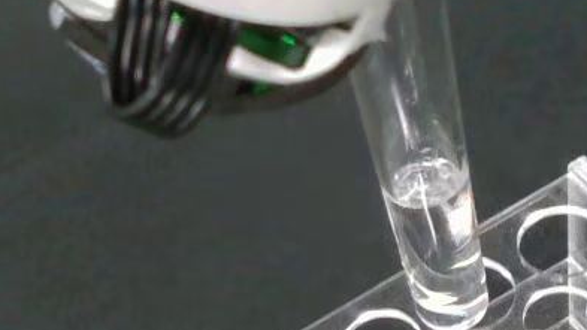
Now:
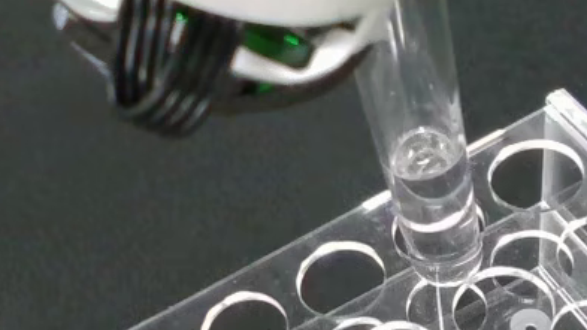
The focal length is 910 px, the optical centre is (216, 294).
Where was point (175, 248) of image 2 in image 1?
[216, 307]
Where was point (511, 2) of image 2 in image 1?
[529, 54]
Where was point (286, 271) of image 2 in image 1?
out of view
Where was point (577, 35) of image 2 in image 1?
out of view
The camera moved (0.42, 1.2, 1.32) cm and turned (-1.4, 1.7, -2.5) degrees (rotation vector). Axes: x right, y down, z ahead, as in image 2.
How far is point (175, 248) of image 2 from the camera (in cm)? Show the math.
Same point in image 1: (216, 307)
Lens distortion: small
With the camera's turn undone = (216, 307) rotated by (1.4, -1.7, 2.5) degrees = (189, 284)
Parallax in y = 284 - 248 = 36 px
Pixels from centre = 284 - 294 = -10 px
Depth = (focal length * move down - pixels from centre * move ahead) / parallax = (910 * 1.2 - (-10) * 1.32) / 36 = (1092 - (-13.2)) / 36 = 1105.2 / 36 = 30.7 cm
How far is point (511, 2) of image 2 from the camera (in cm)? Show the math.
Same point in image 1: (529, 54)
Lens distortion: small
With the camera's turn undone = (529, 54) rotated by (1.4, -1.7, 2.5) degrees = (512, 46)
Parallax in y = 46 - 2 = 44 px
Pixels from centre = 46 - 294 = -248 px
Depth = (focal length * move down - pixels from centre * move ahead) / parallax = (910 * 1.2 - (-248) * 1.32) / 44 = (1092 - (-327.36)) / 44 = 1419.36 / 44 = 32.3 cm
